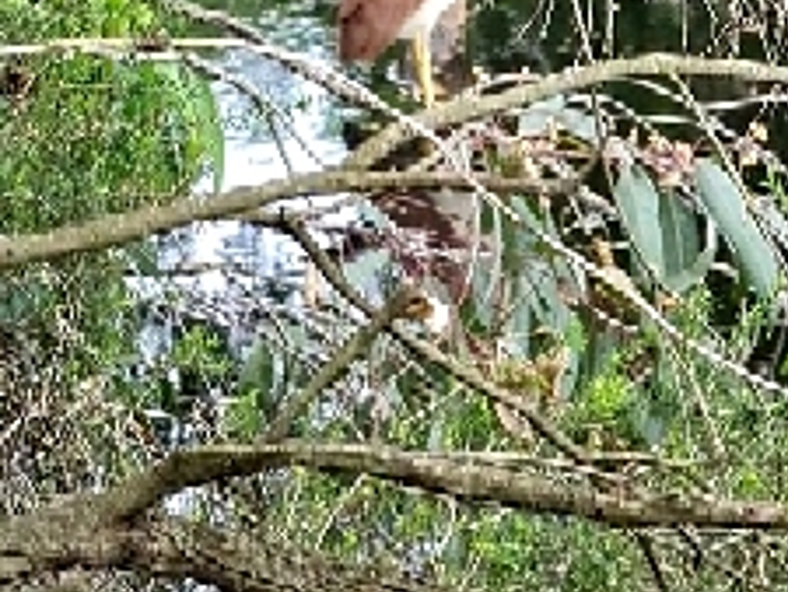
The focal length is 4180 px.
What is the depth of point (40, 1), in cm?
667.2
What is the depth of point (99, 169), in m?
6.804
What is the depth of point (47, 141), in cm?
673.8
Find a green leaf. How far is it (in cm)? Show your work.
Position in the image: (737, 225)
Edges: (702, 162), (772, 292)
Size in the image = sqrt((772 - 702)**2 + (292 - 162)**2) = 148 px
Real size ~ 16.9 cm
Distance = focal length * real size / size in the image = 4180 * 16.9 / 148 = 477.3 cm
